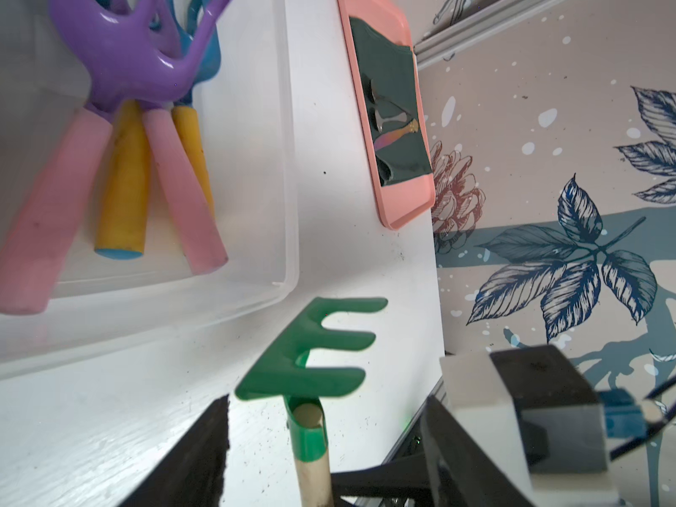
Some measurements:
Question: Please report the left/right offset of the pink handle at (28, 265) from the gripper.
Options: 144 mm to the left | 144 mm to the right
Answer: 144 mm to the left

Question: Up or down in my own frame, to aim at the pink handle at (28, 265)?
Options: up | down
Answer: up

Question: what depth is the pink handle at (28, 265) at
Options: 228 mm | 137 mm | 82 mm | 379 mm
Answer: 137 mm

